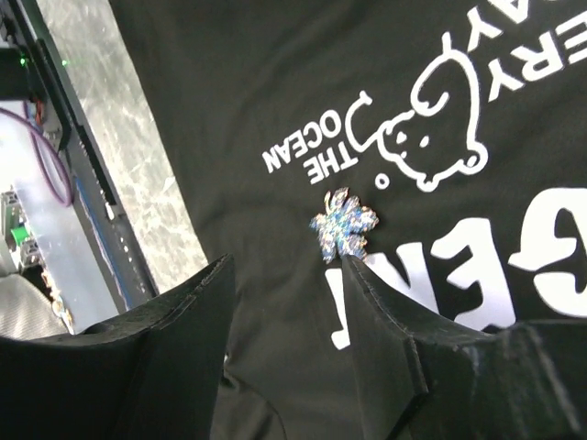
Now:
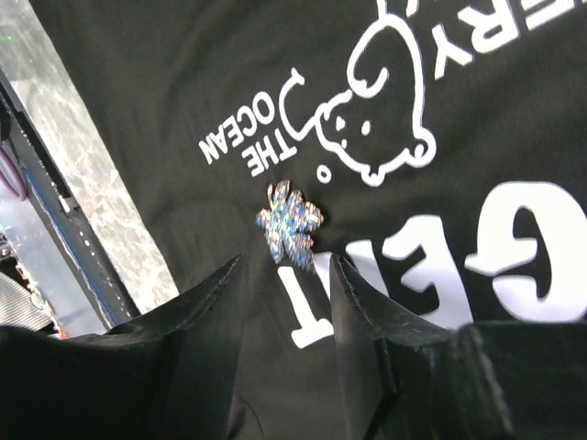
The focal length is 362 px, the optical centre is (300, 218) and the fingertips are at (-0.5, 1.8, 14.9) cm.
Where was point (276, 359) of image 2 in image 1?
[312, 361]
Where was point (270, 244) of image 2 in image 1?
[322, 246]
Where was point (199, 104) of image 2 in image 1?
[268, 120]
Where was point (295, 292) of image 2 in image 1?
[339, 294]
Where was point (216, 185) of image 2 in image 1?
[274, 192]
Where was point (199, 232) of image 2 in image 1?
[249, 236]
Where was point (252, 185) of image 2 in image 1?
[310, 192]
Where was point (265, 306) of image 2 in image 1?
[308, 308]
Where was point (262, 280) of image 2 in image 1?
[309, 282]
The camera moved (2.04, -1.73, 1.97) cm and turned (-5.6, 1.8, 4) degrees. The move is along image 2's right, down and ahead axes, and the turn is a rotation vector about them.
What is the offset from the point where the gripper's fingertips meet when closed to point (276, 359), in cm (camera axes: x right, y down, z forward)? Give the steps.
Same point in image 1: (312, 361)
Lens distortion: small
Corrected for the turn = (312, 361) rotated by (5.6, -1.8, -4) degrees = (309, 321)
Parallax in y = 321 - 359 = -38 px
Pixels from centre = 321 - 218 = 103 px
Depth = (focal length · move down - pixels from centre · move ahead) / parallax = (362 · (-1.73) - 103 · 1.97) / (-38) = (-626.26 - 202.91) / (-38) = -829.17 / (-38) = 21.8 cm
Right of the camera = (x - centre x) · depth / focal length = (276 - 300) · 21.8 / 362 = -1.4 cm
Down from the camera = (y - centre y) · depth / focal length = (359 - 218) · 21.8 / 362 = 8.5 cm
From the fingertips = (right, down, depth) - fingertips = (-1.4, 8.5, 21.8) - (-0.5, 1.8, 14.9) = (-0.9, 6.7, 6.9) cm
If I closed now, would that point be between the fingertips? no
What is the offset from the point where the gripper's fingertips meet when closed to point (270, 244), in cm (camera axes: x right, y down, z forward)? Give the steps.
Same point in image 1: (322, 246)
Lens distortion: small
Corrected for the turn = (322, 246) rotated by (5.6, -1.8, -4) degrees = (311, 209)
Parallax in x = 311 - 270 = 41 px
Pixels from centre = 311 - 300 = 11 px
Depth = (focal length · move right - pixels from centre · move ahead) / parallax = (362 · 2.04 - 11 · 1.97) / 41 = (738.48 - 21.67) / 41 = 716.81 / 41 = 17.5 cm
Right of the camera = (x - centre x) · depth / focal length = (270 - 300) · 17.5 / 362 = -1.5 cm
Down from the camera = (y - centre y) · depth / focal length = (244 - 218) · 17.5 / 362 = 1.3 cm
From the fingertips = (right, down, depth) - fingertips = (-1.5, 1.3, 17.5) - (-0.5, 1.8, 14.9) = (-1.0, -0.5, 2.6) cm
If I closed now, would that point be between the fingertips? no
